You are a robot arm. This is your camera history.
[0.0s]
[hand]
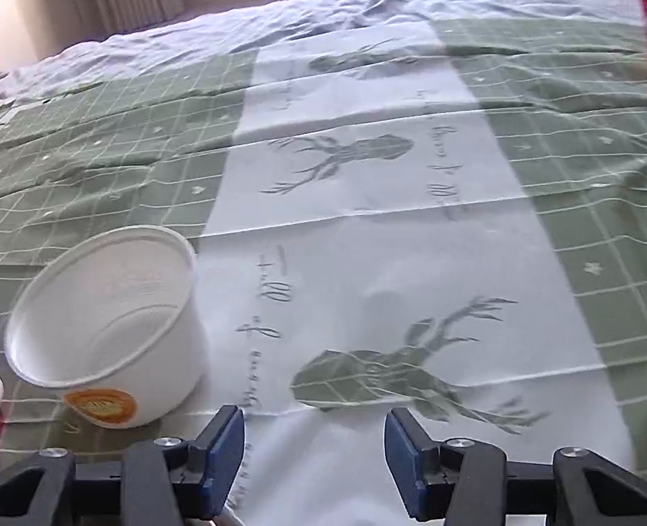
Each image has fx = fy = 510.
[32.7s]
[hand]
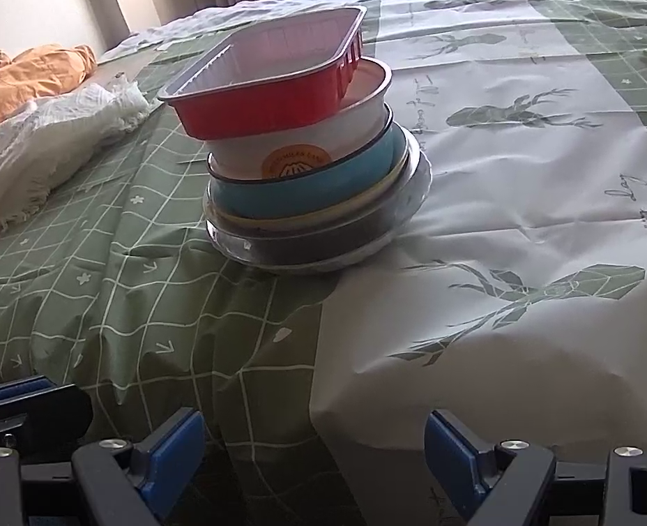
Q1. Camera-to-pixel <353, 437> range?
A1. 279 mm

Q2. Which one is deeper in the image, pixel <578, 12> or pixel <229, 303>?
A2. Pixel <578, 12>

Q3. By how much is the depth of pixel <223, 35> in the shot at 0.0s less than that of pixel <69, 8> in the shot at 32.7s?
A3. 538 mm

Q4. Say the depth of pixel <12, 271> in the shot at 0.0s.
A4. 483 mm

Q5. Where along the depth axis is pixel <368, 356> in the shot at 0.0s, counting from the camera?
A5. 346 mm

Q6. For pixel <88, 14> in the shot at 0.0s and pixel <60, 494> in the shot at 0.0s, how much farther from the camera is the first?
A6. 1888 mm

